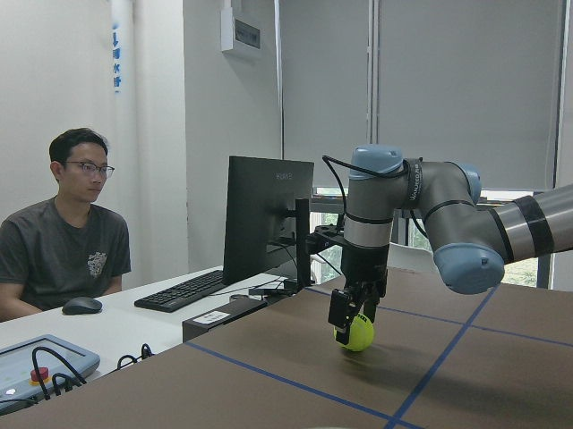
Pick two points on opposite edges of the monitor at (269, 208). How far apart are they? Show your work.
Real size: about 31.5 cm
Endpoints: (266, 271), (272, 159)
Apparent size = sqrt((272 - 266)^2 + (271 - 159)^2) = 112 px
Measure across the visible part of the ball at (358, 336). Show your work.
Real size: about 6.0 cm
Endpoints: (351, 350), (369, 319)
Apparent size = sqrt((369 - 351)^2 + (350 - 319)^2) = 36 px
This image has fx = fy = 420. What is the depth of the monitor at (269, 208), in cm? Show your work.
Distance = focal length * real size / apparent size = 420 * 31.5 / 112 = 118.1 cm
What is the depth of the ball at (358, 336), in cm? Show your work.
Distance = focal length * real size / apparent size = 420 * 6.0 / 36 = 70.0 cm
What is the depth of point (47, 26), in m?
2.06
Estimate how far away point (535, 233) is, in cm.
50.3
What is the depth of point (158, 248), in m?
2.39
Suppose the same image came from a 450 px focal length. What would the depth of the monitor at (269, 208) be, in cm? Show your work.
Distance = focal length * real size / apparent size = 450 * 31.5 / 112 = 126.6 cm
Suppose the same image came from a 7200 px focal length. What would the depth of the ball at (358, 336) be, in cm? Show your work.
Distance = focal length * real size / apparent size = 7200 * 6.0 / 36 = 1200.0 cm
